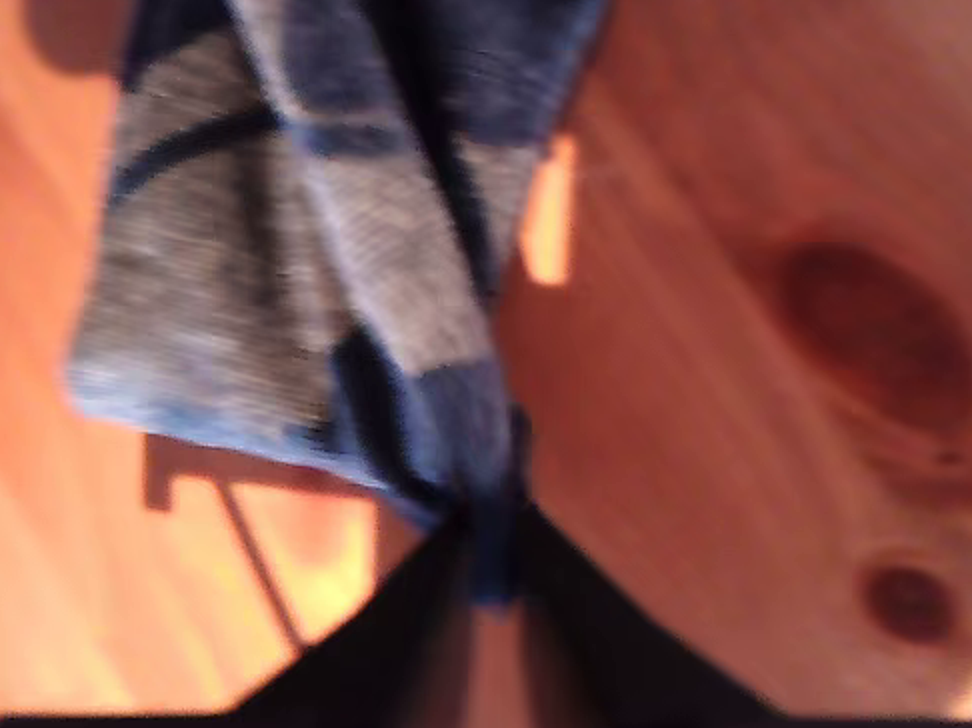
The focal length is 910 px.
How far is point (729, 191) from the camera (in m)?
0.140
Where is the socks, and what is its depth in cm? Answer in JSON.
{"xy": [231, 259], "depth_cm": 13.8}
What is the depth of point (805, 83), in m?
0.136
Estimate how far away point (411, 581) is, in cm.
10.4
